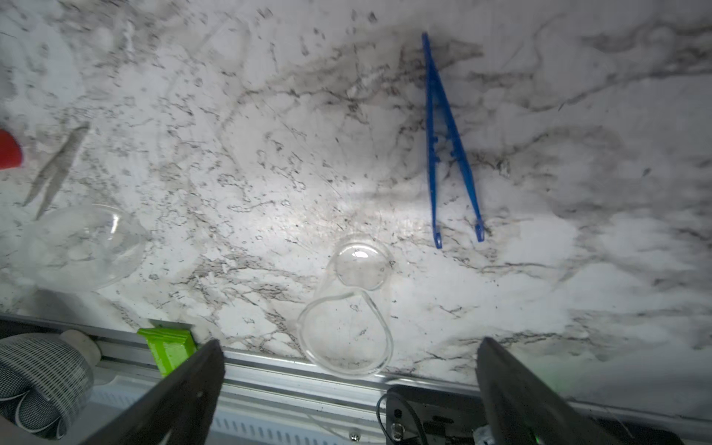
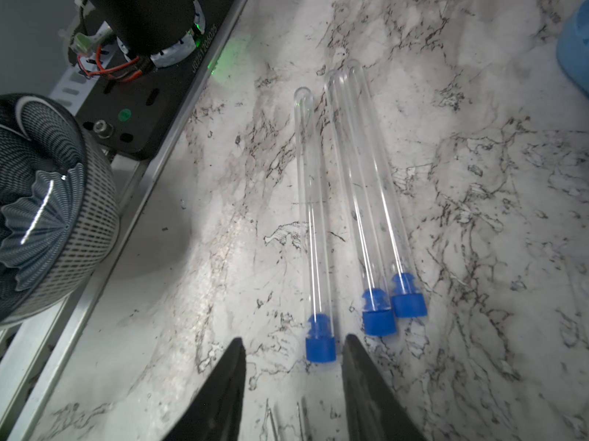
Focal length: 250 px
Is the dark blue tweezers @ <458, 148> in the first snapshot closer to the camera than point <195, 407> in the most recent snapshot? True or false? false
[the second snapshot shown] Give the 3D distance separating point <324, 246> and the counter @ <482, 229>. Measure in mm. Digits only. 91
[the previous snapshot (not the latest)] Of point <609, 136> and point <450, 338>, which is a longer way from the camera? point <450, 338>
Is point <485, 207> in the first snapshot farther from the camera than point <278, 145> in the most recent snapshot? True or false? false
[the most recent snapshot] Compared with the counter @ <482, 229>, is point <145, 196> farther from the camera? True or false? true
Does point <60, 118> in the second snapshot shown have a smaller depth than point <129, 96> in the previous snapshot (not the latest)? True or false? true
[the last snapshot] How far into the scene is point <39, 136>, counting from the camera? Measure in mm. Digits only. 142
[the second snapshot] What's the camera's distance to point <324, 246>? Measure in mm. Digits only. 151
